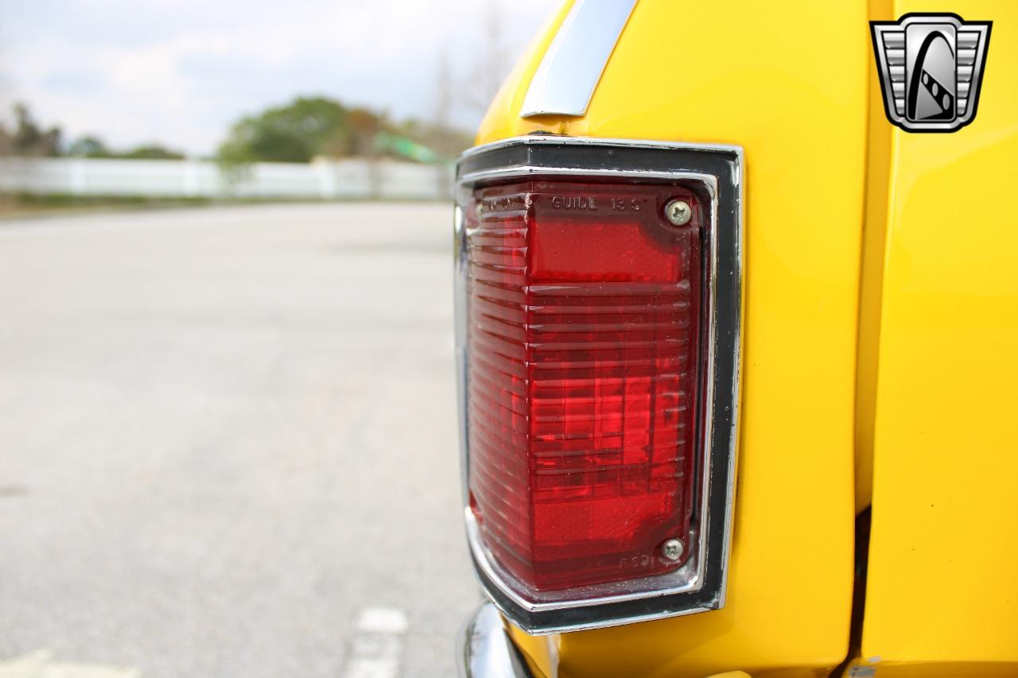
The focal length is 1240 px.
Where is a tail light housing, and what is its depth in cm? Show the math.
Position in the image: (598, 377)
Edge pixels: (598, 141), (598, 625)
Size in pixels = 625 − 141 = 484 px
Actual size ≈ 23.6 cm
Distance = focal length × actual size ÷ size in pixels = 1240 × 23.6 ÷ 484 = 60.5 cm
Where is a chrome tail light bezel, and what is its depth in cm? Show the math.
Position in the image: (719, 366)
Edge pixels: (625, 142), (633, 619)
Size in pixels = √((633 − 625)² + (619 − 142)²) = 477 px
Actual size ≈ 22.9 cm
Distance = focal length × actual size ÷ size in pixels = 1240 × 22.9 ÷ 477 = 59.5 cm
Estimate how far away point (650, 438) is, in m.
0.61
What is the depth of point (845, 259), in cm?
57.5
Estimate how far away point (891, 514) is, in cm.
59.4
